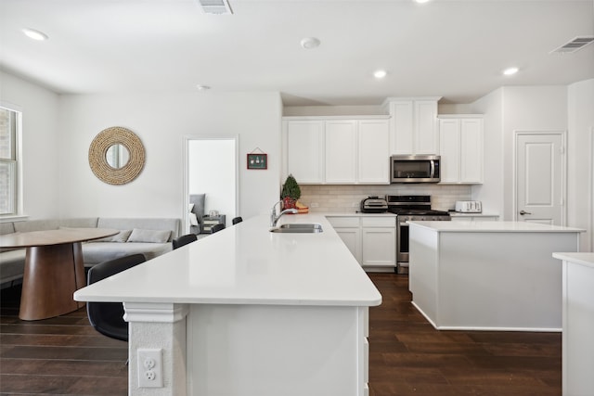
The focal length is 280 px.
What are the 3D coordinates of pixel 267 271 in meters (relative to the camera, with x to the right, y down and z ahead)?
(-0.11, 0.28, 1.07)

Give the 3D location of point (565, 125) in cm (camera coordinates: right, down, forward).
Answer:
(364, -98, 385)

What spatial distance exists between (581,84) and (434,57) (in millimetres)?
2330

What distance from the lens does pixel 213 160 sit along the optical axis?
6266 mm

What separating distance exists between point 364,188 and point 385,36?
2.47 m

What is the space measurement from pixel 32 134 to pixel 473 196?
6.51 meters

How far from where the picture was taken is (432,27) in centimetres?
247

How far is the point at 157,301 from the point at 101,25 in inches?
108

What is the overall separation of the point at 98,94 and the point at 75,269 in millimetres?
2722

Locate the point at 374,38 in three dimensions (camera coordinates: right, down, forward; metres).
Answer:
(0.72, -1.49, 2.65)

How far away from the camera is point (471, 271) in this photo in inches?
93.0

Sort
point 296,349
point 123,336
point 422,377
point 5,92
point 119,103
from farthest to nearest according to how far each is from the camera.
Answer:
point 119,103, point 5,92, point 422,377, point 123,336, point 296,349

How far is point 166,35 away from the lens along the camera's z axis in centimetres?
261

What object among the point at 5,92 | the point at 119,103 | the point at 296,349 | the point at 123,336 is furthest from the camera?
the point at 119,103

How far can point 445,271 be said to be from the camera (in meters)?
2.39

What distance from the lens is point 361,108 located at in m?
4.73

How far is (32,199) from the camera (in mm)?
3842

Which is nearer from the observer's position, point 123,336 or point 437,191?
point 123,336

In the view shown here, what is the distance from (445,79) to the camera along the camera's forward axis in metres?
3.62

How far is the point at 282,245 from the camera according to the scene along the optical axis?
162 centimetres

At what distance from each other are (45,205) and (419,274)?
4976 mm

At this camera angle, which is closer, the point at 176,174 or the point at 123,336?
the point at 123,336

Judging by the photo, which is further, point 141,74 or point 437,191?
point 437,191
